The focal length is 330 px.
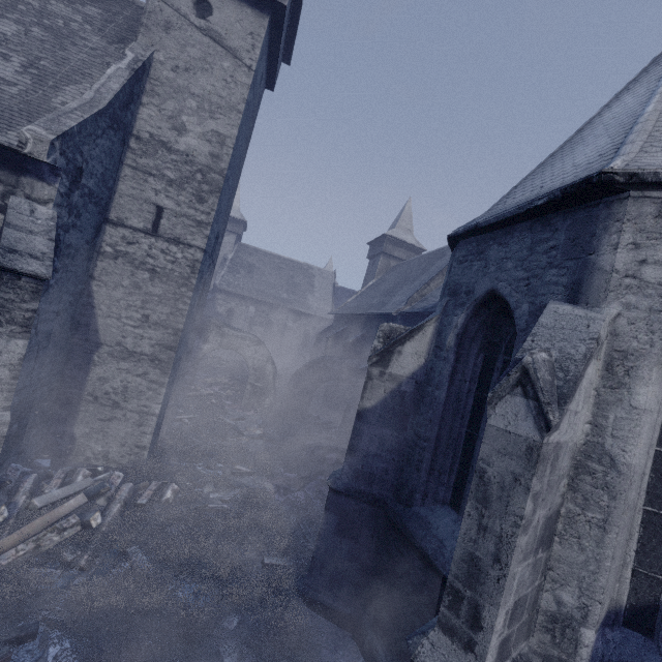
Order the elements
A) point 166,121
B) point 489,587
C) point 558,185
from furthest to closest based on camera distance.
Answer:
point 166,121
point 558,185
point 489,587

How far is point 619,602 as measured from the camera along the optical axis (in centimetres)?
355

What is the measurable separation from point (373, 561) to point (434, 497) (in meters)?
1.71

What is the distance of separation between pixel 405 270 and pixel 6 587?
24292mm

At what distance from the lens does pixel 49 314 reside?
7438 millimetres

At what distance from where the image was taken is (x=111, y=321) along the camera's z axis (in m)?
9.02

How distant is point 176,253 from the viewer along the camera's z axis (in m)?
9.31

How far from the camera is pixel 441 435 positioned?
568 centimetres

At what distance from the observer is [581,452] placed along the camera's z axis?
3.59 m

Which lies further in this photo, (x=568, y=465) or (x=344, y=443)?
(x=344, y=443)

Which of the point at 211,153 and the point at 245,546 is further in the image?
the point at 211,153

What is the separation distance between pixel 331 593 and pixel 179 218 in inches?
379

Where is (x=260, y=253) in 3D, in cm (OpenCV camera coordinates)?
(-853, -928, 3984)

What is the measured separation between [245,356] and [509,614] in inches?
647

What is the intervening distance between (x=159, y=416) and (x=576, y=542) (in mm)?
9825

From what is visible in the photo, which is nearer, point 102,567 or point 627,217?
point 627,217

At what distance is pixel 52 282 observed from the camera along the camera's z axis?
722 cm

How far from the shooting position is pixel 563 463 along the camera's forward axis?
3.40 m

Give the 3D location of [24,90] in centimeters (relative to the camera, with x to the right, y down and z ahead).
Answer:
(-650, -510, 702)

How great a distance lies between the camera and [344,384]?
21.2 m

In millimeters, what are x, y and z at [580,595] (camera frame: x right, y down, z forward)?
(2608, 2759, 3455)

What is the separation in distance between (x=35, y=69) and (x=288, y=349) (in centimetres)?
3109

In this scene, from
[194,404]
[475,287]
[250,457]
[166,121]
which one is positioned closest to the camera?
[475,287]
